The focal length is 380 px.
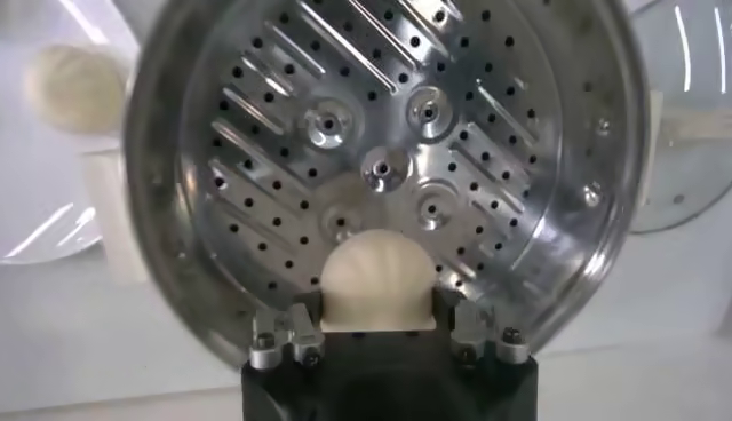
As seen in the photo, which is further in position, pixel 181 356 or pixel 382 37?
pixel 181 356

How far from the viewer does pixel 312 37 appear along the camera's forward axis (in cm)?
24.4

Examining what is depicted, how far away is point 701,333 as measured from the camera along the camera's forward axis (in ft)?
1.935

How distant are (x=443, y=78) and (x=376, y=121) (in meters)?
0.056

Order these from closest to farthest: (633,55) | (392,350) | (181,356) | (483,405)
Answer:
(483,405), (392,350), (633,55), (181,356)

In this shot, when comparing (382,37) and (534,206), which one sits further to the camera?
(534,206)

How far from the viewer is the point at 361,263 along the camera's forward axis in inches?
9.19

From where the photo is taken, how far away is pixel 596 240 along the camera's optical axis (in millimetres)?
252

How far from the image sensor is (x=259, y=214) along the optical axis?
278mm

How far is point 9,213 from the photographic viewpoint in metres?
0.382

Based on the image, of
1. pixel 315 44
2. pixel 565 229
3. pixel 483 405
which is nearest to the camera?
pixel 483 405

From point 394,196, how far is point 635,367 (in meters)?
0.566

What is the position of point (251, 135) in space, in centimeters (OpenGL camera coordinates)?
(-8.1, 5.6, -25.9)

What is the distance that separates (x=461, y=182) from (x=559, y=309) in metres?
0.115

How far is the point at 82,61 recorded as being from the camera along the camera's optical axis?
1.096 ft

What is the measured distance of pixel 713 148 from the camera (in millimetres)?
466

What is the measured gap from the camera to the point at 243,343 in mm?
256

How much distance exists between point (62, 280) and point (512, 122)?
0.493m

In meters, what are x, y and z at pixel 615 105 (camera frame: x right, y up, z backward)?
(0.151, 0.068, -0.228)

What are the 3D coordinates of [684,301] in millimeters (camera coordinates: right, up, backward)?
(478, -127, -564)

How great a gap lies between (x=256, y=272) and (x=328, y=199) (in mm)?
81

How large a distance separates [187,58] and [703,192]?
0.614 meters
